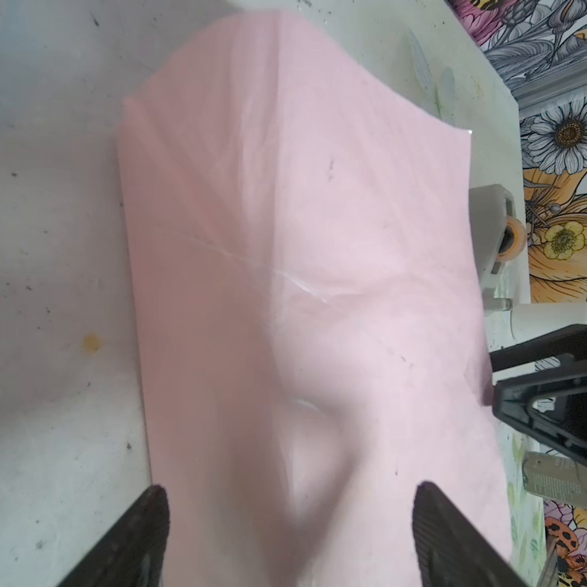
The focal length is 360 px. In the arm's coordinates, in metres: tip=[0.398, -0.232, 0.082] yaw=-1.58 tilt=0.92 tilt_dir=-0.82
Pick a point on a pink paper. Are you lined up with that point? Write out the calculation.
Pink paper: pixel (311, 327)
Going straight down, the gripper lands at: (290, 509)
Gap right in the image ≈ -0.005 m, after correcting for the viewing angle (in raw pixels, the point is right of the landing spot)
Gap up in the image ≈ 0.044 m
Image right, in the arm's axes = (cos(yaw), sin(yaw)) = (cos(-1.58), sin(-1.58)) = (-0.009, -1.000)
Image up, in the arm's axes = (-sin(yaw), cos(yaw)) = (1.000, -0.009)
Move = gap right × image right + gap up × image up = -0.005 × (-0.009, -1.000) + 0.044 × (1.000, -0.009) = (0.044, 0.005) m
Target = tip + move = (0.398, -0.232) + (0.044, 0.005) = (0.442, -0.227) m
Distance to move = √(0.044² + 0.005²) = 0.044 m
Lined up (within 0.02 m)? 0.044 ≥ 0.02, so no
